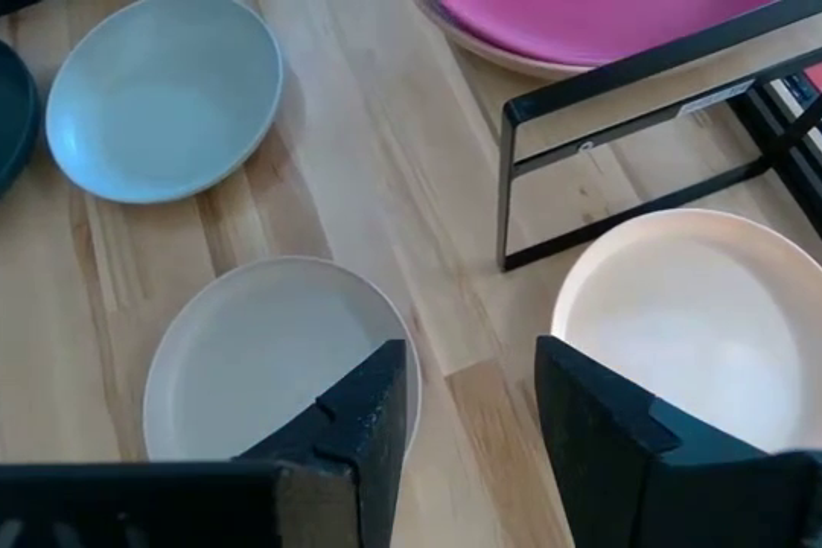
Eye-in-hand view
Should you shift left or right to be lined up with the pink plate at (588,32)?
right
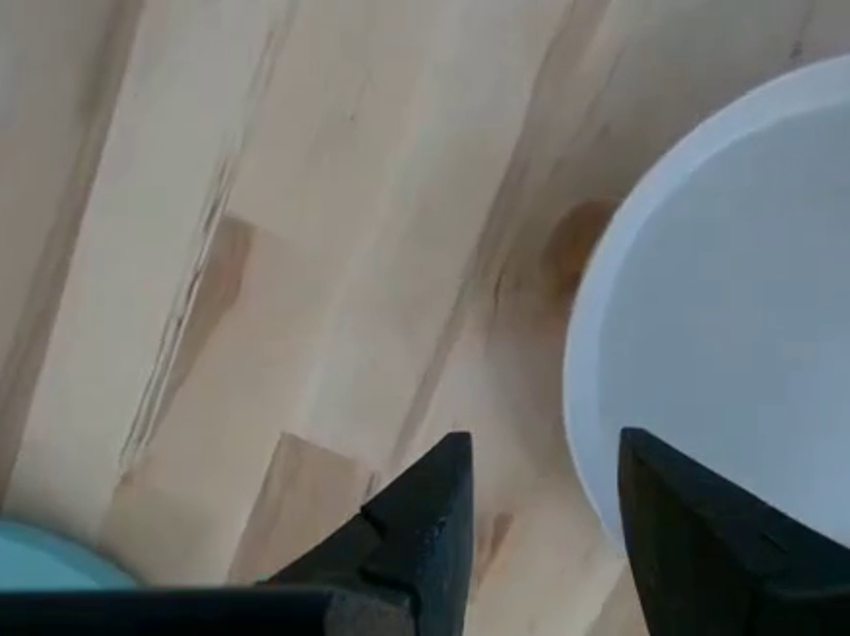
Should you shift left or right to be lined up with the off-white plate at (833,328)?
right
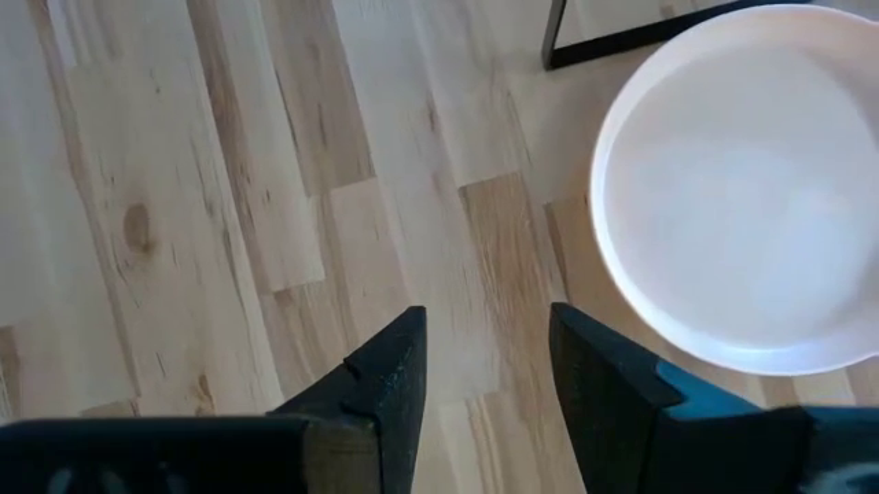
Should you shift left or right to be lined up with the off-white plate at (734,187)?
right
